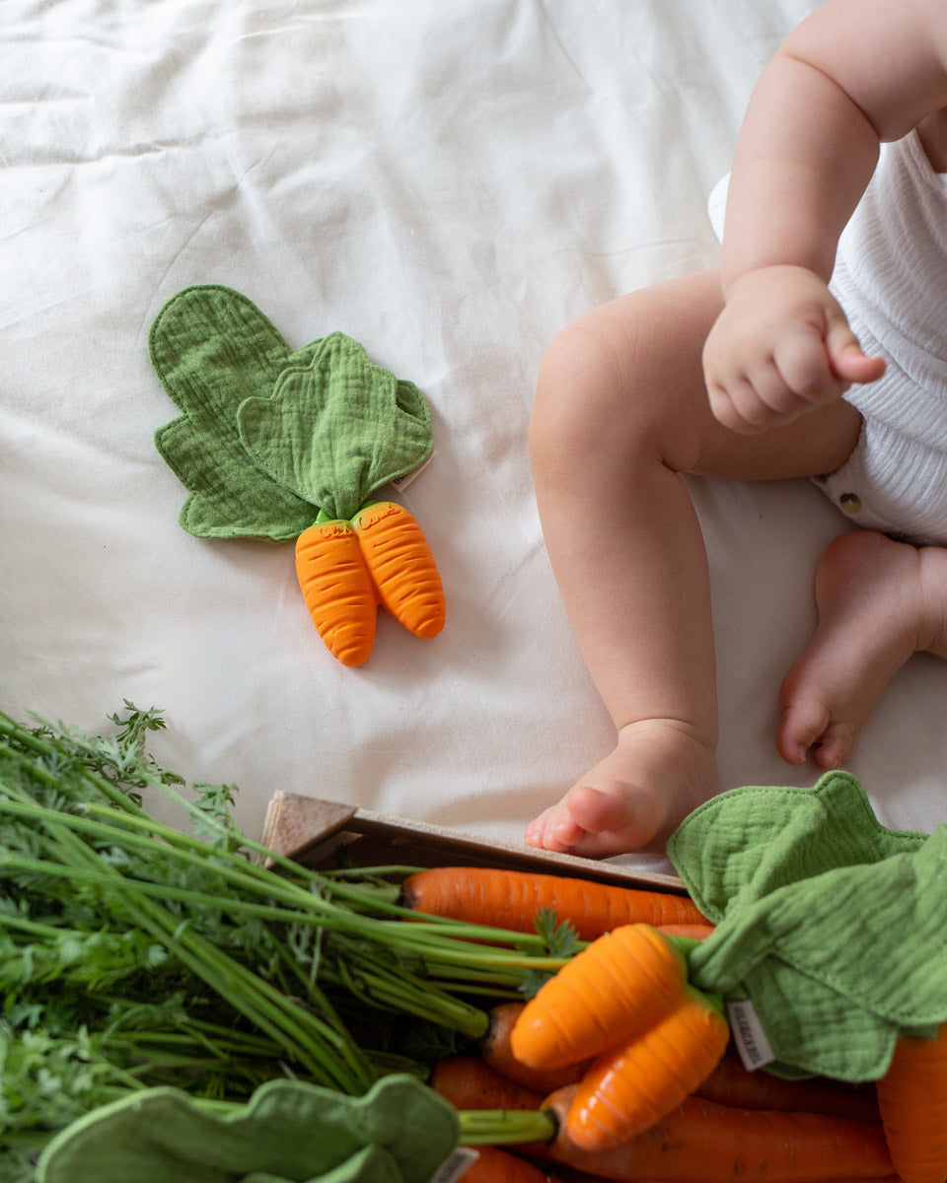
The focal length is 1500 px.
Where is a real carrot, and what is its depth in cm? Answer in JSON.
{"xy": [540, 893], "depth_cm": 59.0}
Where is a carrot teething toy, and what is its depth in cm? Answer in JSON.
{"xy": [297, 459], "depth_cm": 69.6}
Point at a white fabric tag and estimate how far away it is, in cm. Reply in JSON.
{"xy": [748, 1035], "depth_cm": 54.1}
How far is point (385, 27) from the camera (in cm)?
78.8
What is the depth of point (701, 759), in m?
0.662
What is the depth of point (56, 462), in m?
0.686
